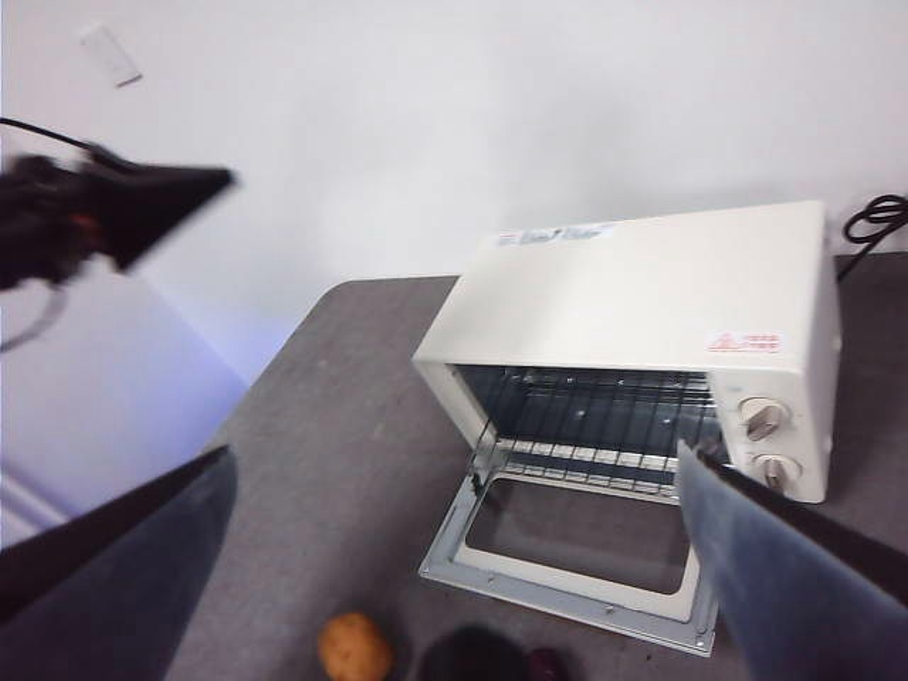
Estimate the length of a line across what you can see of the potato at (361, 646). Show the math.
True size ≈ 7.2 cm
Edge pixels: (318, 646), (390, 646)
Size in pixels = 390 - 318 = 72 px
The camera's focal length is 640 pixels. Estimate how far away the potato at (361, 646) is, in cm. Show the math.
Depth = focal length · true size / size in pixels = 640 · 7.2 / 72 = 64.0 cm
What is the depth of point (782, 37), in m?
0.64
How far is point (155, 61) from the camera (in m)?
1.02
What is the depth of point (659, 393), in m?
0.69
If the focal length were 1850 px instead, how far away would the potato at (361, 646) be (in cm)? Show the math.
Depth = focal length · true size / size in pixels = 1850 · 7.2 / 72 = 185.0 cm
